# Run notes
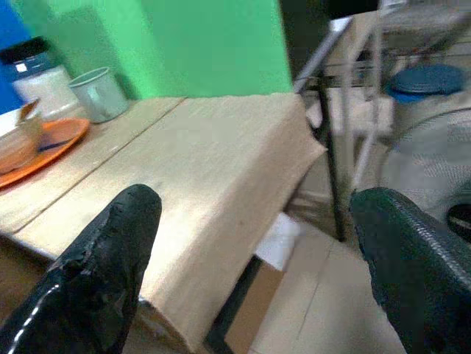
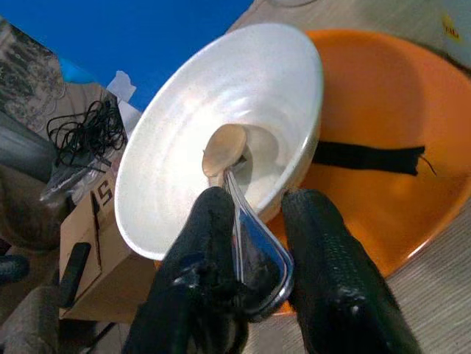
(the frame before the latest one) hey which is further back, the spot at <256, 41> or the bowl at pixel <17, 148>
The bowl at pixel <17, 148>
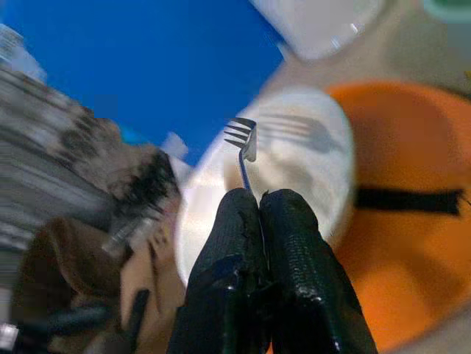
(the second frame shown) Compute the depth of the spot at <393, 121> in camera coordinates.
~0.17m
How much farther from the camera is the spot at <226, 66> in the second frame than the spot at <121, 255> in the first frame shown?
0.15m
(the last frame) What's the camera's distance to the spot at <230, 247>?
~0.07m
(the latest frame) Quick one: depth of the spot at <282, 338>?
~0.06m
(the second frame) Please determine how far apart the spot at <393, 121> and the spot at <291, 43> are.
~0.07m
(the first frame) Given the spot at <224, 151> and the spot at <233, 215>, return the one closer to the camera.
The spot at <233, 215>
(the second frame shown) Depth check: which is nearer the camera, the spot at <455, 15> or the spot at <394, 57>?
The spot at <455, 15>
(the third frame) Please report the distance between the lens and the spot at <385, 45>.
~0.27m
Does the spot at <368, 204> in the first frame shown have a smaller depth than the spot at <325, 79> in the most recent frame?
Yes
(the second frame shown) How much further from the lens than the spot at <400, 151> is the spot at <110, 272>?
~0.42m
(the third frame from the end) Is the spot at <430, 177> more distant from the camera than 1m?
No
